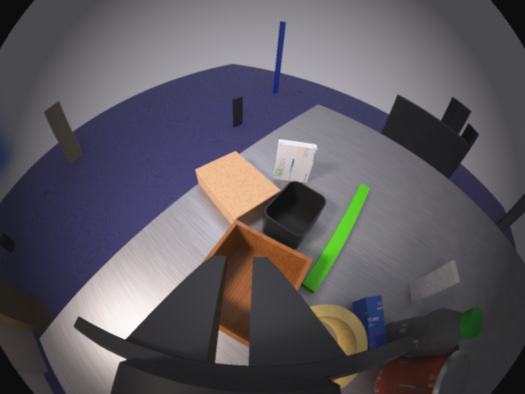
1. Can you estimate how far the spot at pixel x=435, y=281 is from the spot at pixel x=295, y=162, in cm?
Approx. 29.0 centimeters
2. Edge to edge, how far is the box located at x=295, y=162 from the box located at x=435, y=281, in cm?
Approx. 25.9 centimeters
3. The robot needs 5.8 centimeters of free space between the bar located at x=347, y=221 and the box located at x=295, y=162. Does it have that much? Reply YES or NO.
YES
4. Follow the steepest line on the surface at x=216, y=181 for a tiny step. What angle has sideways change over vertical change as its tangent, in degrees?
Approx. 90°
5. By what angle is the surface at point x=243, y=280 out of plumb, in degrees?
Approx. 90°
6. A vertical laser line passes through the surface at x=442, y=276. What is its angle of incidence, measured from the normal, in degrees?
Approx. 90°
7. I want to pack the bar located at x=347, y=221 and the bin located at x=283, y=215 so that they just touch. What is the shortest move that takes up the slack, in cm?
Approx. 3.3 centimeters
